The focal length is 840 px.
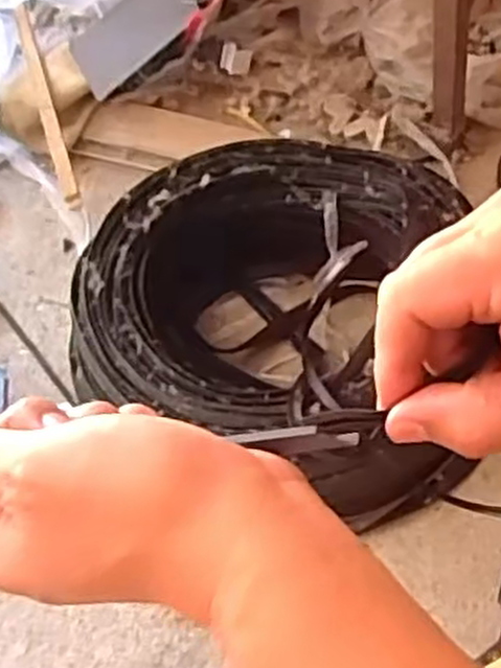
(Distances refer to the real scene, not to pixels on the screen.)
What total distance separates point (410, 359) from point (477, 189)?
710 mm

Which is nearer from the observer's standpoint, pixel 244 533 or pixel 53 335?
pixel 244 533

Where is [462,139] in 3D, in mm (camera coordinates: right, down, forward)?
(254, -233, 972)

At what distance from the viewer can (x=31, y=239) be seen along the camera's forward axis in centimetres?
105.4

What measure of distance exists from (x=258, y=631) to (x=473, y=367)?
0.403 feet

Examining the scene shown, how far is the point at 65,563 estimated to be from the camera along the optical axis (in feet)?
0.94

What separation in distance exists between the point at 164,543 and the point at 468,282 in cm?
13.1

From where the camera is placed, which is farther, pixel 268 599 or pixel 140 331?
pixel 140 331

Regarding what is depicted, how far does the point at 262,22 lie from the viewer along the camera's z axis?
41.78 inches

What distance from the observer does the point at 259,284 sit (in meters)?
0.95

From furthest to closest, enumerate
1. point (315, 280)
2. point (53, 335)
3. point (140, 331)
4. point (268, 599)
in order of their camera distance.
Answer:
point (53, 335) → point (315, 280) → point (140, 331) → point (268, 599)

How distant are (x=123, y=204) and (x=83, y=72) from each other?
0.29 m

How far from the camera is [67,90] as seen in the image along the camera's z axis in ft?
3.54

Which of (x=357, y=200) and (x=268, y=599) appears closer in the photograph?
(x=268, y=599)

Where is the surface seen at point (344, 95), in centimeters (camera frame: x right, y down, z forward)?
(11.9, -29.9, 104.0)

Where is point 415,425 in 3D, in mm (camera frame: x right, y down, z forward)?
(61, 34, 301)

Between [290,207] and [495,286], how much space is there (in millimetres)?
629

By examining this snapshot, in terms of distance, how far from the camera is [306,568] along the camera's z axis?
27.0 centimetres

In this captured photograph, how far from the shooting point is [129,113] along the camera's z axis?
3.541 ft

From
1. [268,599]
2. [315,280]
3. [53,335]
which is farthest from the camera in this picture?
[53,335]

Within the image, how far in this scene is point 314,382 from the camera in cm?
75.1

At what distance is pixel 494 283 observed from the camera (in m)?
0.27
